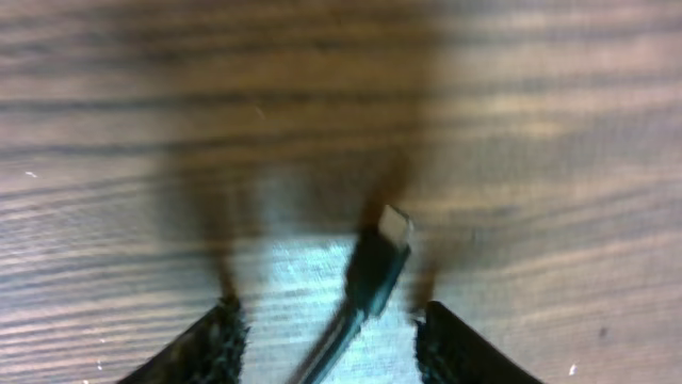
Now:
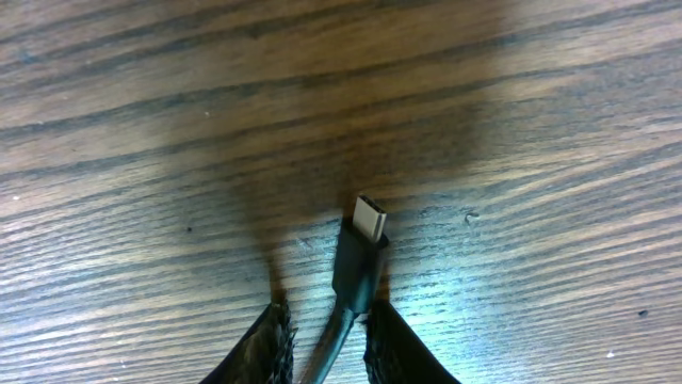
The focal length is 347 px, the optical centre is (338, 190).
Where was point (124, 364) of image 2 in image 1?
[100, 365]
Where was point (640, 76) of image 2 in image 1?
[627, 129]
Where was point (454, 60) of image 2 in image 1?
[489, 96]
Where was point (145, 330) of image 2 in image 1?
[137, 328]
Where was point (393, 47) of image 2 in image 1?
[441, 78]
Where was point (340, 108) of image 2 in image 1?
[385, 124]
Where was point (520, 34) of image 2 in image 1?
[543, 82]
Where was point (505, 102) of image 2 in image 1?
[523, 137]
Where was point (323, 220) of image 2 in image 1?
[348, 226]
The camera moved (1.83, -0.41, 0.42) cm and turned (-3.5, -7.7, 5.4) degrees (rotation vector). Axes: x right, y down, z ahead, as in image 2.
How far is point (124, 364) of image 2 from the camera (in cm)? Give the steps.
In image 1: (100, 365)
Lens distortion: small
Without the rotation = (100, 365) rotated by (3.5, 7.7, -5.4) degrees = (183, 345)
Parallax in x = 183 − 124 = 59 px
Pixels from centre = 183 − 338 = -155 px
Depth = (focal length × move right − pixels from centre × move ahead) ÷ parallax = (347 × 1.83 − (-155) × 0.42) ÷ 59 = (635.01 − (-65.1)) ÷ 59 = 700.11 ÷ 59 = 11.9 cm
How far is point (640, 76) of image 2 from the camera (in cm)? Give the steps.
In image 1: (627, 129)
Lens distortion: small
Without the rotation = (627, 129) rotated by (3.5, 7.7, -5.4) degrees = (713, 63)
Parallax in x = 713 − 640 = 73 px
Pixels from centre = 713 − 338 = 375 px
Depth = (focal length × move right − pixels from centre × move ahead) ÷ parallax = (347 × 1.83 − 375 × 0.42) ÷ 73 = (635.01 − 157.5) ÷ 73 = 477.51 ÷ 73 = 6.5 cm
